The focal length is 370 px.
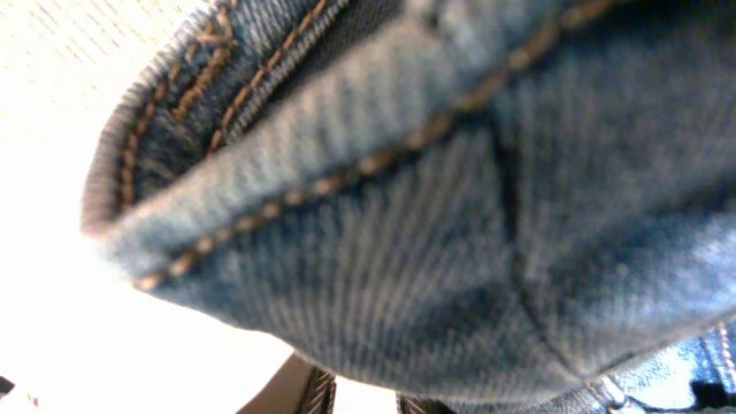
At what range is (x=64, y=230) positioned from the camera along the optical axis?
0.12 m

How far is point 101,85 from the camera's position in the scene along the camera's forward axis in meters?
0.08

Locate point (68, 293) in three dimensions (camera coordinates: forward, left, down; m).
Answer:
(0.143, 0.116, 0.033)

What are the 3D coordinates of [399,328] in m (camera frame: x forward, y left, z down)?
(0.063, -0.005, 0.020)

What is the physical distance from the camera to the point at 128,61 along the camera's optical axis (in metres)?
0.07

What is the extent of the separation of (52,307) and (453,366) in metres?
0.17

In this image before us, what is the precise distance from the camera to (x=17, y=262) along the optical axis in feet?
0.45

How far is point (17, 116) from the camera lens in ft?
0.29

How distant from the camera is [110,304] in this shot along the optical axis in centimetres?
13.9

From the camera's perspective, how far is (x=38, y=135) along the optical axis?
0.09 meters

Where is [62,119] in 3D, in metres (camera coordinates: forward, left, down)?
(0.085, 0.071, -0.021)

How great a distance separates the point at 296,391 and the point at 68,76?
79mm

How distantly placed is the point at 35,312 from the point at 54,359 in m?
0.05

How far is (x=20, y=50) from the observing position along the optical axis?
0.08 metres

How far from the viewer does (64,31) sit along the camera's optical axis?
7.1 cm
